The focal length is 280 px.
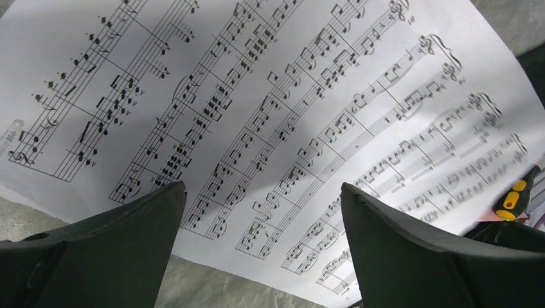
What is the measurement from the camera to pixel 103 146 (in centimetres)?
12.9

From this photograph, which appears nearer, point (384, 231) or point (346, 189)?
point (384, 231)

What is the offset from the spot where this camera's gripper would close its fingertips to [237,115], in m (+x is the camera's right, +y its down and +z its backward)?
(-0.014, -0.040, -0.010)

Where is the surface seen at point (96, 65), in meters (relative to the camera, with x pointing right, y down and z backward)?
(-0.077, -0.039, -0.120)

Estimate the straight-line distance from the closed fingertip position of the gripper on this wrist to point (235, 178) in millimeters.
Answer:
25

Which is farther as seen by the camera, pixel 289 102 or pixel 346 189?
pixel 289 102

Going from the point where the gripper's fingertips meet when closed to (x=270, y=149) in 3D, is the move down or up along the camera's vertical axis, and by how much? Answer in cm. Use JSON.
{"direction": "up", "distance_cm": 2.2}

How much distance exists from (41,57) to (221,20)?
0.080 m

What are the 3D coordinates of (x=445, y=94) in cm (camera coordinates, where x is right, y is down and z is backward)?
(11.3, -4.0, -17.9)

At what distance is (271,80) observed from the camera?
16.3cm

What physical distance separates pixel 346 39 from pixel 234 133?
8.8 centimetres

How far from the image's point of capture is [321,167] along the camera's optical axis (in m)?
0.195

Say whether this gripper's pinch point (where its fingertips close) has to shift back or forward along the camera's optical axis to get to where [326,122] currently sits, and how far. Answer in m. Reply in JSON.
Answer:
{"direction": "forward", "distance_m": 0.034}

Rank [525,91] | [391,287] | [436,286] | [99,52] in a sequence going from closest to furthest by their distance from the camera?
[436,286] < [391,287] < [99,52] < [525,91]

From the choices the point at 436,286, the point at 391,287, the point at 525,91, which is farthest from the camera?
the point at 525,91

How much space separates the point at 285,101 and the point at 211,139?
0.166 feet

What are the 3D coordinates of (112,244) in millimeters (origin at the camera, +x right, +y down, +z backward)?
(-49, 27, -84)

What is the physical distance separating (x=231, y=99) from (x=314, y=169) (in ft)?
0.252

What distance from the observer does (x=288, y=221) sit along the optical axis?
0.198 metres

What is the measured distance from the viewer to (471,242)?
75 millimetres

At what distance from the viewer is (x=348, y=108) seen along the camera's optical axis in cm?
18.2

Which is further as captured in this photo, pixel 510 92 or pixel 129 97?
pixel 510 92

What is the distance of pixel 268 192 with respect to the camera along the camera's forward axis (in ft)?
0.600

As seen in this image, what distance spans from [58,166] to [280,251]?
0.474ft

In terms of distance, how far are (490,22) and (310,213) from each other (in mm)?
271

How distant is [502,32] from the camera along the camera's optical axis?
29.5cm

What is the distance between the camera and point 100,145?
0.128 meters
